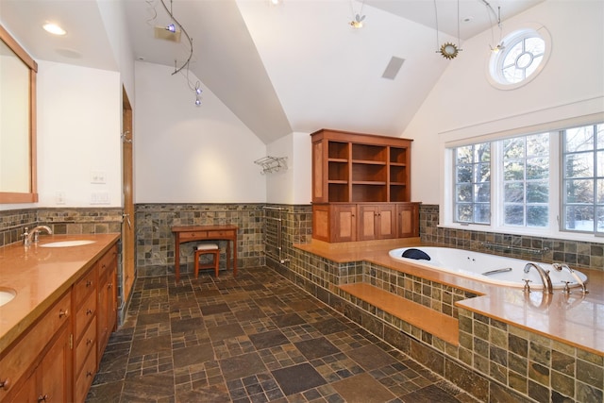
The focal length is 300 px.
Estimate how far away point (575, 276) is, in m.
2.225
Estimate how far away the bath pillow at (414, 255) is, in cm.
374.9
